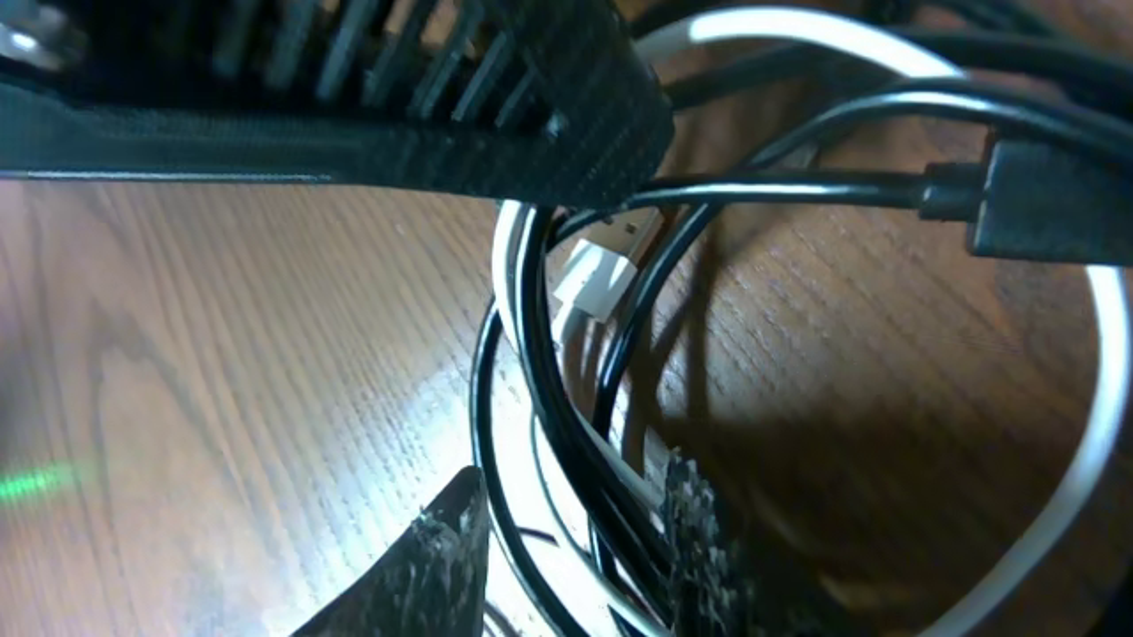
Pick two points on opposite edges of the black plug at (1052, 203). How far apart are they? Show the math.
Physical span ≈ 1.3 cm
Endpoints: (1048, 261), (1056, 150)
Apparent span = sqrt((1056 - 1048)^2 + (261 - 150)^2) = 111 px
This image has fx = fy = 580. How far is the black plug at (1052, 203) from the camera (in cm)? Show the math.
Distance from the camera = focal length * physical span / apparent span = 580 * 1.3 / 111 = 6.8 cm
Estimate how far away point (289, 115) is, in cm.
6.0
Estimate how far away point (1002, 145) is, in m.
0.069
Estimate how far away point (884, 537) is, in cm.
10.0
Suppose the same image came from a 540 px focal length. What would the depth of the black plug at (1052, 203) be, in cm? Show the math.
Distance from the camera = focal length * physical span / apparent span = 540 * 1.3 / 111 = 6.3 cm
